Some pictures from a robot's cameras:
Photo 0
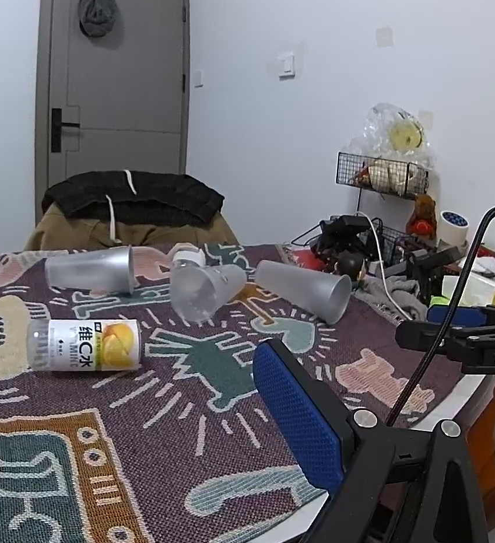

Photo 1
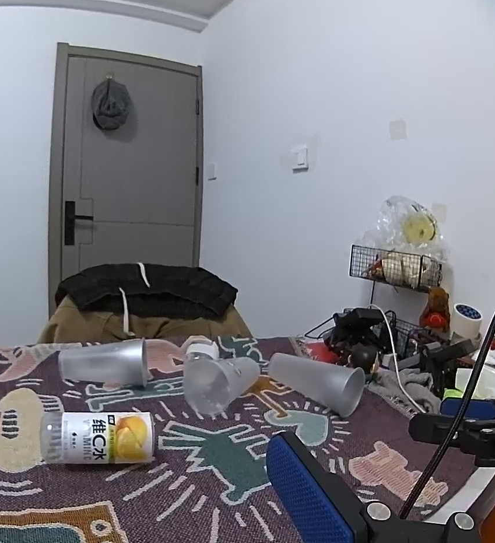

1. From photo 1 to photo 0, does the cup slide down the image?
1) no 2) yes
1)
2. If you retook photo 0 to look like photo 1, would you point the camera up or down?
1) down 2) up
2)
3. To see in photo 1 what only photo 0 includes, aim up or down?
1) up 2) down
2)
